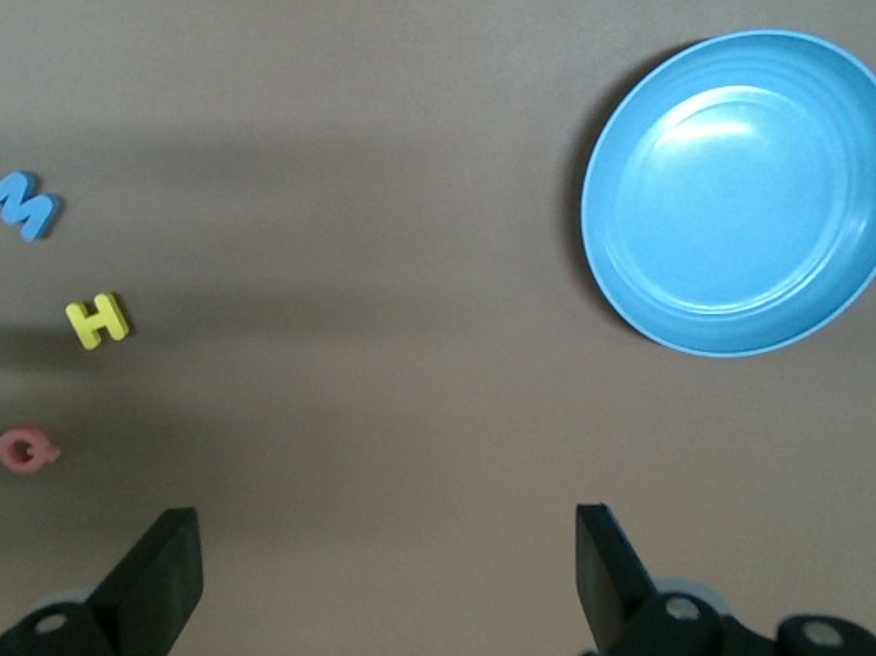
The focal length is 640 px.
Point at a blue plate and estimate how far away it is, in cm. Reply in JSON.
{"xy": [746, 192], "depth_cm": 40.2}
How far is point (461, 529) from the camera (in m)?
0.467
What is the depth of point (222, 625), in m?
0.486
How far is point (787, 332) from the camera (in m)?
0.408
